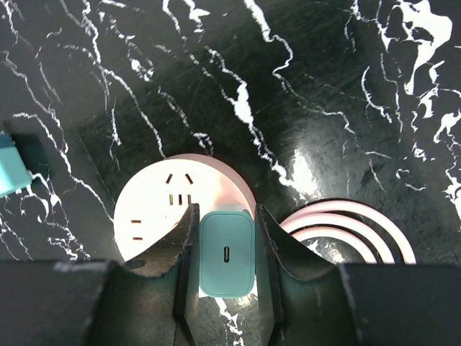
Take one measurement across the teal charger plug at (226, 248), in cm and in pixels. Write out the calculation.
Physical size ≈ 4.1 cm
Edge pixels: (226, 211), (226, 297)
Size in pixels = 297 - 211 = 86 px
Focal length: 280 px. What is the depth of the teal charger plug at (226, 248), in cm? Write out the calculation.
Depth = focal length * physical size / size in pixels = 280 * 4.1 / 86 = 13.3 cm
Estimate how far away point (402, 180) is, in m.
0.195
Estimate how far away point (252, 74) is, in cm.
19.6
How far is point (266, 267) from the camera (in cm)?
7.2
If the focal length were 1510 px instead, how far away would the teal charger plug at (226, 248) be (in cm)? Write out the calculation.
Depth = focal length * physical size / size in pixels = 1510 * 4.1 / 86 = 72.0 cm
